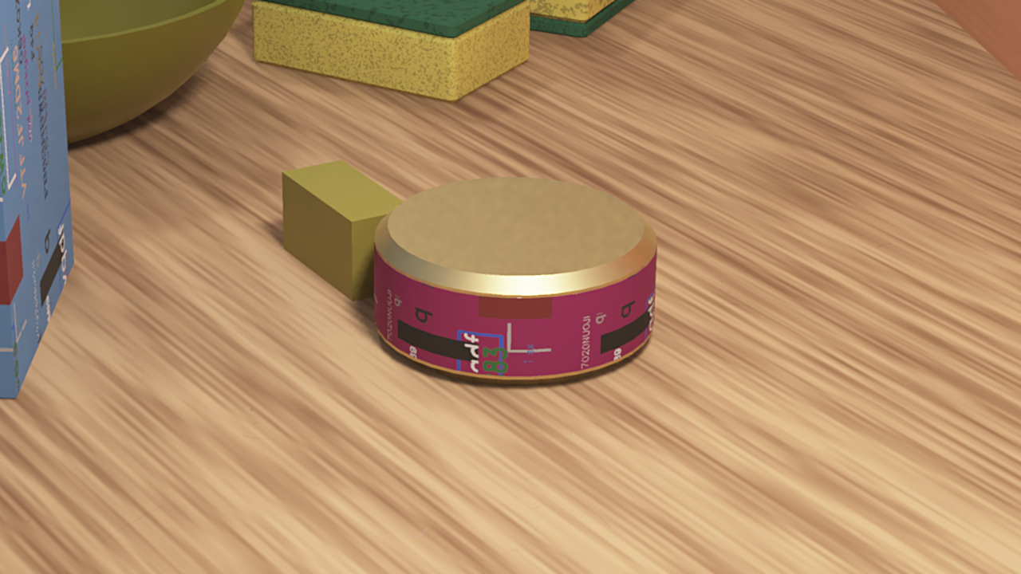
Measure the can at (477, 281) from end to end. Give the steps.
Real span: about 8.3 cm
Edges: (374, 281), (655, 281)
Span in the image = 655 - 374 = 281 px
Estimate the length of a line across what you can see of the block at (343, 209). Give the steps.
Real span: about 3.5 cm
Edges: (306, 265), (366, 176)
Span in the image = sqrt((366 - 306)^2 + (265 - 176)^2) = 107 px
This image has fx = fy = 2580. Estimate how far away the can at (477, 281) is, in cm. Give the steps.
Distance from the camera = focal length * real span / span in the image = 2580 * 8.3 / 281 = 76.2 cm
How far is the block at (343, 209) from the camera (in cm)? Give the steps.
Distance from the camera = focal length * real span / span in the image = 2580 * 3.5 / 107 = 84.4 cm
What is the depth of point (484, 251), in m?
0.756
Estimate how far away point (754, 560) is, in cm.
66.4
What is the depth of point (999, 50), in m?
1.024
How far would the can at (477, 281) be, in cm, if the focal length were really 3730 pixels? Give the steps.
Distance from the camera = focal length * real span / span in the image = 3730 * 8.3 / 281 = 110.2 cm
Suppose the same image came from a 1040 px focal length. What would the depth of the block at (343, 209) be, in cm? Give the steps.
Distance from the camera = focal length * real span / span in the image = 1040 * 3.5 / 107 = 34.0 cm
